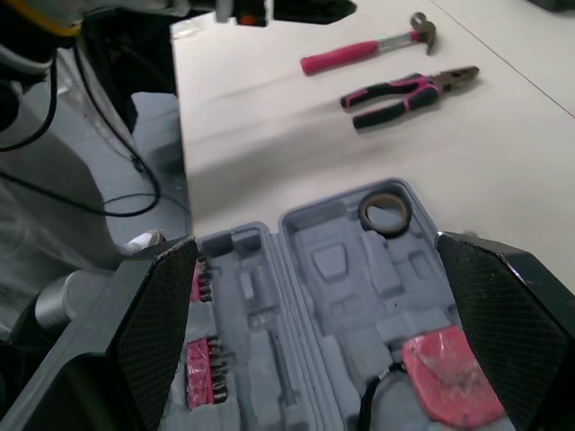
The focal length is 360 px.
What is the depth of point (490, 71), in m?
0.397
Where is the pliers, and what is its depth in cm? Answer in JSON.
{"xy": [424, 90], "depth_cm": 37.8}
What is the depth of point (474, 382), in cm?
21.3
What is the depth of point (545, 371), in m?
0.061
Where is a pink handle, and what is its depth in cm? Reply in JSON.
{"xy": [312, 65], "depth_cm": 45.4}
